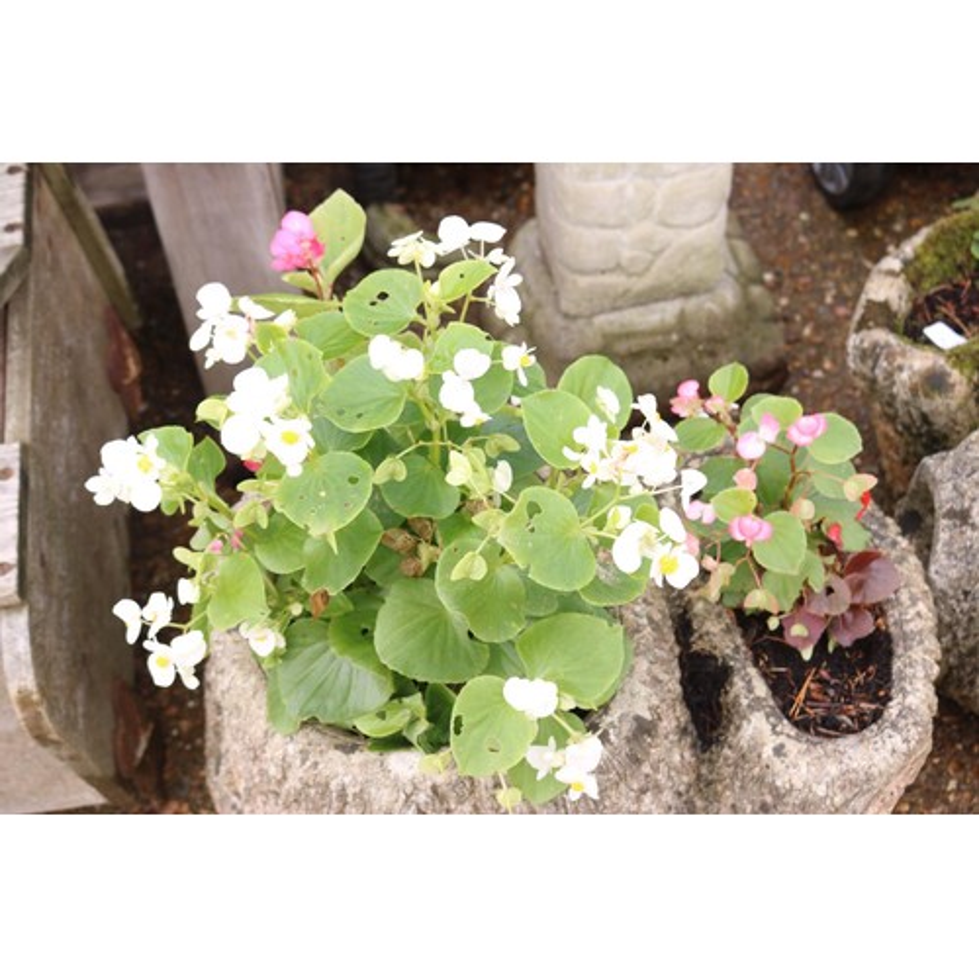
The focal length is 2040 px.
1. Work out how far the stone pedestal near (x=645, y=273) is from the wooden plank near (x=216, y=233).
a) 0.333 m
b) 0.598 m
a) 0.333 m
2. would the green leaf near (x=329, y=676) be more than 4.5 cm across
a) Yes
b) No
a) Yes
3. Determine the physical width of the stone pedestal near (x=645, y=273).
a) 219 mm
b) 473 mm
a) 219 mm
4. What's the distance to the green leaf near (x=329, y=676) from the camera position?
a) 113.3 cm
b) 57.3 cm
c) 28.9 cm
a) 113.3 cm
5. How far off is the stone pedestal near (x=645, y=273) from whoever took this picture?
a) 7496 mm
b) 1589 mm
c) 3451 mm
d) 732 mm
b) 1589 mm
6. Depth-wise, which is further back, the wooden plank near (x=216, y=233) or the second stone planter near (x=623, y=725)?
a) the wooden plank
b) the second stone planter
a) the wooden plank
